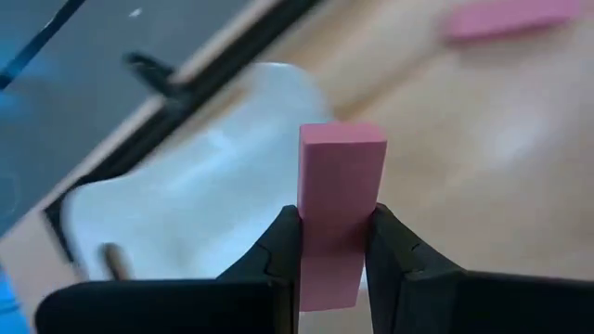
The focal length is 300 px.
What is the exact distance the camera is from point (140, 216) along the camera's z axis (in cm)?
25.5

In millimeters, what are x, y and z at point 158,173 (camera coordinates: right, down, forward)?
(-117, 3, 250)

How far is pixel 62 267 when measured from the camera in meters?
0.312

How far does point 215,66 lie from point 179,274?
0.188 meters

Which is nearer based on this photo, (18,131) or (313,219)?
(313,219)

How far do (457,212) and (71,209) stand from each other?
0.920 ft

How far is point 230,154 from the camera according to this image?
263 millimetres

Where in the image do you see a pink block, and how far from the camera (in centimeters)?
(339,209), 9.0 centimeters

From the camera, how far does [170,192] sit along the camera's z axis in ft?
0.895

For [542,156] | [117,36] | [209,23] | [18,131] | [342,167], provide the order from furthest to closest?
1. [18,131]
2. [117,36]
3. [209,23]
4. [542,156]
5. [342,167]

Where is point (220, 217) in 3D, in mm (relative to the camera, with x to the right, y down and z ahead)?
(-71, 43, 273)

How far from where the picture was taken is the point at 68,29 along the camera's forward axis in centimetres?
145.3

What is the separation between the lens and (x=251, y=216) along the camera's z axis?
0.863ft

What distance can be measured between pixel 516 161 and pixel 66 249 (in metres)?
0.407

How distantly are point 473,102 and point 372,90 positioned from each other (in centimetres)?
7.5

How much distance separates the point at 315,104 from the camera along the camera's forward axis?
245 mm

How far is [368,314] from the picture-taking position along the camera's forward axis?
0.237m

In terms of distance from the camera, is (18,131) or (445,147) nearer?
(445,147)
